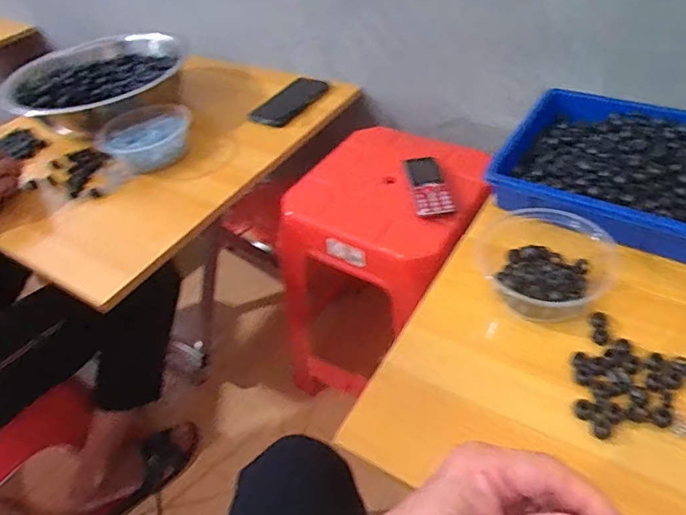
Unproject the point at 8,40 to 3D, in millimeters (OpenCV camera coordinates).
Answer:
(-981, -643, 1494)

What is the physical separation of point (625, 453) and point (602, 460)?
2.0 centimetres

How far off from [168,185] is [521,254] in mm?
600

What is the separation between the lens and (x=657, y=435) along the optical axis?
1.380ft

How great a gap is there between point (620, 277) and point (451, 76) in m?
0.45

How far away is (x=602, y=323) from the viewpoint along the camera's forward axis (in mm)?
497

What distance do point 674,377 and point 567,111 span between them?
419mm

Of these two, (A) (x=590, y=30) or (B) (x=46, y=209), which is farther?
(B) (x=46, y=209)

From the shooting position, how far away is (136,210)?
86.5 cm

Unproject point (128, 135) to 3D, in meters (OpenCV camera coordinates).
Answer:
(-0.372, -0.215, 0.885)

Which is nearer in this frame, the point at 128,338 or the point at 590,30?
the point at 590,30

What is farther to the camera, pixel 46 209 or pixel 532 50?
pixel 46 209

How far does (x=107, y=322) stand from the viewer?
0.84 meters

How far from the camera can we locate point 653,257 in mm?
555

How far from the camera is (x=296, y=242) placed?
0.80 m

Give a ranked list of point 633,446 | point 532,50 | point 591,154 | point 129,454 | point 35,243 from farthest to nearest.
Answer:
point 129,454
point 35,243
point 532,50
point 591,154
point 633,446

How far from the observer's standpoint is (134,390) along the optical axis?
937 mm

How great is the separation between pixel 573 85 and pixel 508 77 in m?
0.10

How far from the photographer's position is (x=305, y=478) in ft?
1.67

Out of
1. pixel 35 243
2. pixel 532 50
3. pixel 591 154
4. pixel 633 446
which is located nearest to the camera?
pixel 633 446

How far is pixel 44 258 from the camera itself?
0.82 meters

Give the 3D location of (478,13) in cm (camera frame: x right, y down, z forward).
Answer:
(20.9, -37.7, 74.7)

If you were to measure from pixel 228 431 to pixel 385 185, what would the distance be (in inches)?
24.97
